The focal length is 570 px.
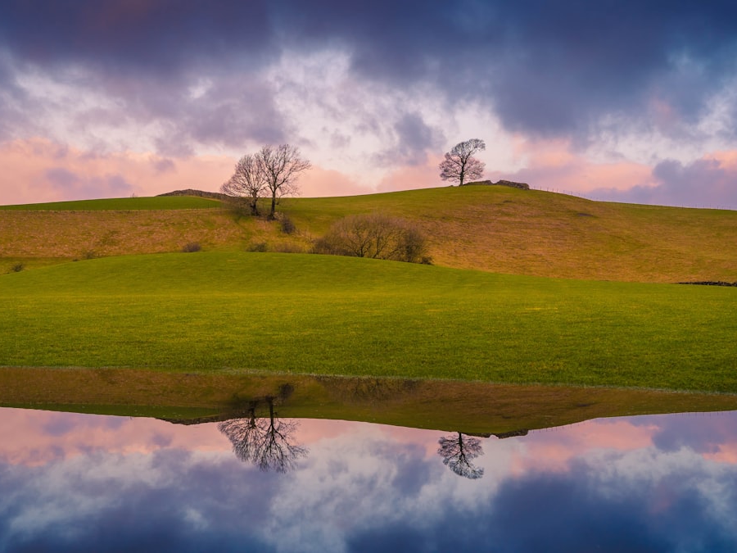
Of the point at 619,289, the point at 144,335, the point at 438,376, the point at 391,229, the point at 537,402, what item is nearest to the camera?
the point at 537,402

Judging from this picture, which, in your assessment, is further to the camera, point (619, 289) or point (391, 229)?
point (391, 229)

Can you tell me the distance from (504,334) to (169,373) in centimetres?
1509

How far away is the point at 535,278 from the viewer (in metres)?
52.9

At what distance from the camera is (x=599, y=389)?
1917 centimetres

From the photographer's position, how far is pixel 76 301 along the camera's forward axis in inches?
1500

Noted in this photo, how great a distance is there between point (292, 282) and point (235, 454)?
38.9m

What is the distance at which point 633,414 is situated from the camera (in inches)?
616

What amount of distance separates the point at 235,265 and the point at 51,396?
38.3 metres

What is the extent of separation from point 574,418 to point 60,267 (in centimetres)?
5629

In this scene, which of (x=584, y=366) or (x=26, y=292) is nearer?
(x=584, y=366)

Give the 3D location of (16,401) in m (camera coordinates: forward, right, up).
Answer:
(17.35, -10.81, -3.82)

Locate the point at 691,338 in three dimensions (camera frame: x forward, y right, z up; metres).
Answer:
(25.61, 14.20, -2.74)

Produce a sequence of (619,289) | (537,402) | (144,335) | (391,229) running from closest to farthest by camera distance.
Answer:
(537,402), (144,335), (619,289), (391,229)

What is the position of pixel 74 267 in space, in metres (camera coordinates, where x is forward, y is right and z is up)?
(57.00, -29.64, 0.91)

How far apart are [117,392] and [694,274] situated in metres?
74.1

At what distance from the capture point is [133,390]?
61.6 ft

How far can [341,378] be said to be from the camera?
20.9 meters

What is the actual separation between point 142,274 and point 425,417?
44689mm

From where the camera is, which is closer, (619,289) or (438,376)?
(438,376)

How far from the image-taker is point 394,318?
1213 inches

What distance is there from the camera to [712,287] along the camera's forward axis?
1895 inches

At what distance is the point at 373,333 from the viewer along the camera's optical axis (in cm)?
2769
